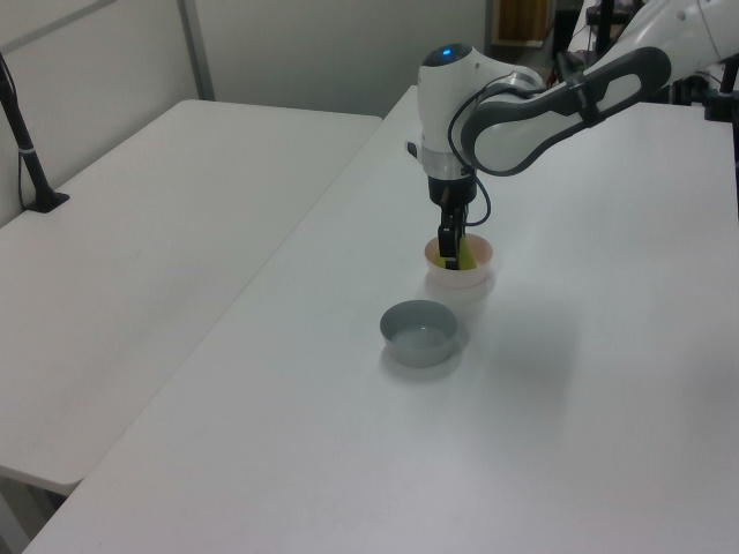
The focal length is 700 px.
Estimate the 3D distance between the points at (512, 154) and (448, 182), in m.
0.20
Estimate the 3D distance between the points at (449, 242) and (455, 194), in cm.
7.5
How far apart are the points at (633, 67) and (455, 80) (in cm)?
22.9
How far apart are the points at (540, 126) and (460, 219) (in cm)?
26.6
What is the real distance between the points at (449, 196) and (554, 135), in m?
0.23
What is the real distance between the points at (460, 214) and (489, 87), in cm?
22.3
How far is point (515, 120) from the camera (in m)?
0.86
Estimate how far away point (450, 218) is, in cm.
108.4
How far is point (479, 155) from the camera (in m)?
0.90
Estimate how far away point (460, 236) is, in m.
1.11
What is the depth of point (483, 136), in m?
0.88
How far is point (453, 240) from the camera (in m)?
1.07
